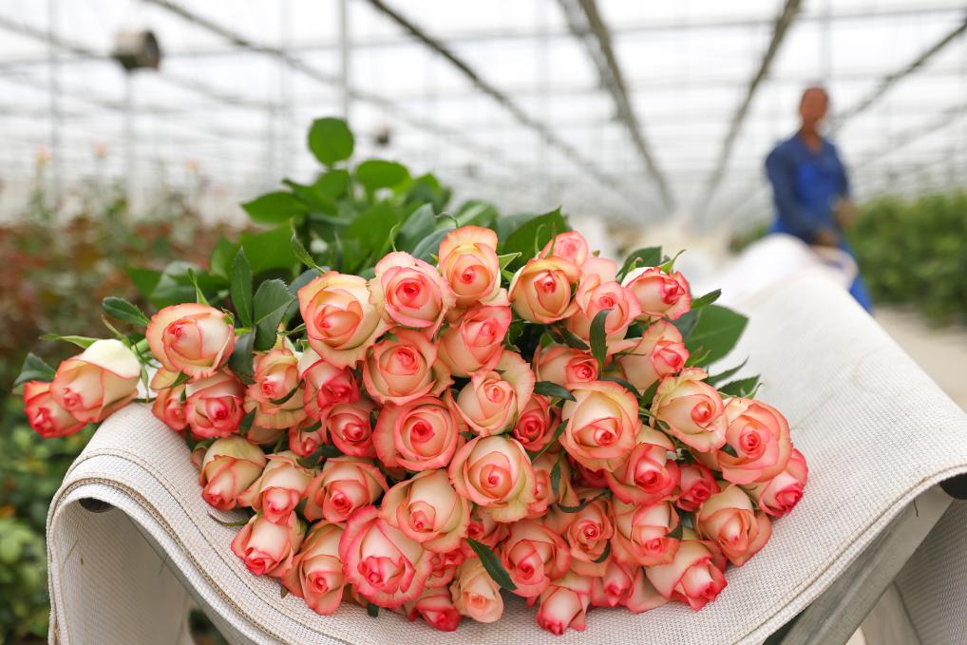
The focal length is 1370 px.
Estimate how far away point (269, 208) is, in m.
1.117
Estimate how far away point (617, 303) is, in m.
0.811
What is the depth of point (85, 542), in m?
0.822
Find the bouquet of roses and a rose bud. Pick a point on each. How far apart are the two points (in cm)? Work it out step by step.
Bouquet of roses: at (460, 424), depth ≈ 79.8 cm
Rose bud: at (382, 559), depth ≈ 79.4 cm
Offset across the image ≈ 9.1 cm
Depth offset = 79.8 - 79.4 = 0.4 cm
Distance = √(offset across the image² + depth offset²) = √(9.1² + 0.4²) = 9.1 cm
